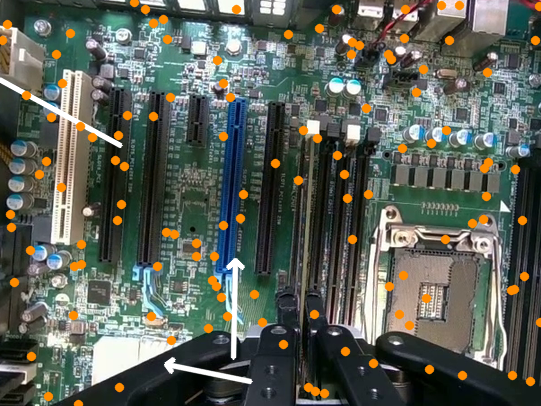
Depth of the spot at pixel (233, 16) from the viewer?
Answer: The camera's distance to the spot at pixel (233, 16) comes out to 185 mm.
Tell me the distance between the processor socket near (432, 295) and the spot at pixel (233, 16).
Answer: The 3D distance between the processor socket near (432, 295) and the spot at pixel (233, 16) comes to 186 mm.
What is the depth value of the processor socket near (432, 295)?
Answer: By my estimate, the processor socket near (432, 295) is 196 mm from the camera.
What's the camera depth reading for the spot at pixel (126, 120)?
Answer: The depth of the spot at pixel (126, 120) is 183 mm.
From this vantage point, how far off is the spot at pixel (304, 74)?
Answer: The camera sees the spot at pixel (304, 74) at a depth of 192 mm.
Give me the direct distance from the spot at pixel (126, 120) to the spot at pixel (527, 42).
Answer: The distance separating the spot at pixel (126, 120) and the spot at pixel (527, 42) is roughly 226 mm.
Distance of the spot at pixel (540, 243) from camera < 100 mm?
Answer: No
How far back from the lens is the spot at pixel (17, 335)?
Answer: From the lens, the spot at pixel (17, 335) is about 185 mm away.
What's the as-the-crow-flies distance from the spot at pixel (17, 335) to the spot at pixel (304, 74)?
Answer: distance from the spot at pixel (17, 335) to the spot at pixel (304, 74) is roughly 208 mm
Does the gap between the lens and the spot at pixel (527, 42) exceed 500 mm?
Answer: No
